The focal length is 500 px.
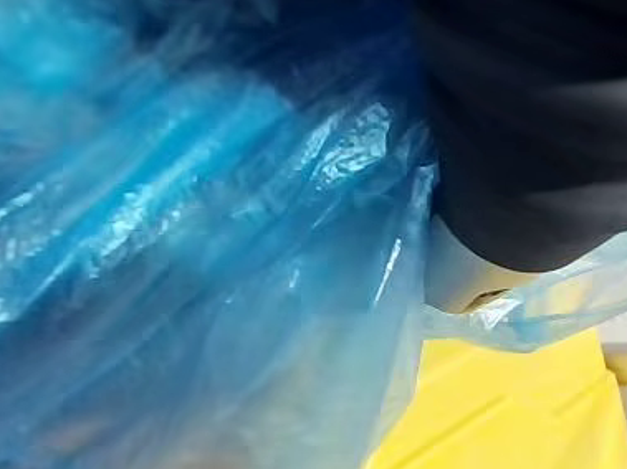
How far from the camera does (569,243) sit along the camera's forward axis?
2.84 inches

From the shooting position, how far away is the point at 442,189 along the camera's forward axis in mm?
74

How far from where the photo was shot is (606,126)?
5.7 cm

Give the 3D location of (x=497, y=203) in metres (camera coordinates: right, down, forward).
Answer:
(0.028, -0.005, 0.072)

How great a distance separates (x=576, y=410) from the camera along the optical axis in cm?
36.0

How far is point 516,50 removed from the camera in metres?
0.059

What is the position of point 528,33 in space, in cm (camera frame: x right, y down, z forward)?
(2.5, -2.4, 5.6)

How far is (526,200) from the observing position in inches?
2.84

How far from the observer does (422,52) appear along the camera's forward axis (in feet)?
0.234

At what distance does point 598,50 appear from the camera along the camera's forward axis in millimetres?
52

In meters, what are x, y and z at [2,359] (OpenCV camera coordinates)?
(-0.058, 0.024, 0.107)

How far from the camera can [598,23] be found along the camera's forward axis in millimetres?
50
